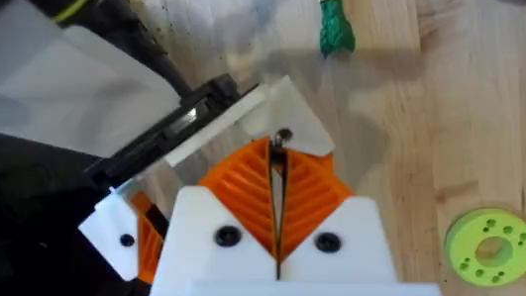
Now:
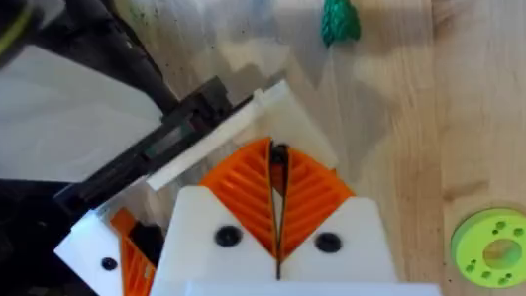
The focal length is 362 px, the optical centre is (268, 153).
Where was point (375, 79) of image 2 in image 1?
[369, 87]
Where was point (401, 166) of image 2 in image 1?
[395, 168]
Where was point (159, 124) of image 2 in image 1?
[178, 106]
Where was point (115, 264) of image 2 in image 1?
[132, 241]
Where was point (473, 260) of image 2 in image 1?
[467, 259]
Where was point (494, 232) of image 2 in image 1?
[485, 230]
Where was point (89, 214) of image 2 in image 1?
[112, 193]
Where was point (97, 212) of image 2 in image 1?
[119, 191]
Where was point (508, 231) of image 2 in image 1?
[498, 229]
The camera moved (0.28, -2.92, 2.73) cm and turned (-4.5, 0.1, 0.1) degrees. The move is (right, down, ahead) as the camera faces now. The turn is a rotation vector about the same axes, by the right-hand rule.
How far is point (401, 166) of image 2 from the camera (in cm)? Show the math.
In image 1: (395, 168)
Lens distortion: small
Without the rotation = (395, 168) rotated by (4.5, -0.1, -0.1) degrees = (394, 139)
Shift in y = 139 - 166 = -27 px
Pixels from centre = 139 - 153 = -14 px
Depth = (focal length * move down - pixels from centre * move ahead) / shift = (362 * (-2.92) - (-14) * 2.73) / (-27) = (-1057.04 - (-38.22)) / (-27) = -1018.82 / (-27) = 37.7 cm
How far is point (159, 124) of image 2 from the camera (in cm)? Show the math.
In image 1: (178, 106)
Lens distortion: small
Without the rotation = (178, 106) rotated by (4.5, -0.1, -0.1) degrees = (176, 77)
Shift in y = 77 - 124 = -47 px
Pixels from centre = 77 - 153 = -76 px
Depth = (focal length * move down - pixels from centre * move ahead) / shift = (362 * (-2.92) - (-76) * 2.73) / (-47) = (-1057.04 - (-207.48)) / (-47) = -849.56 / (-47) = 18.1 cm
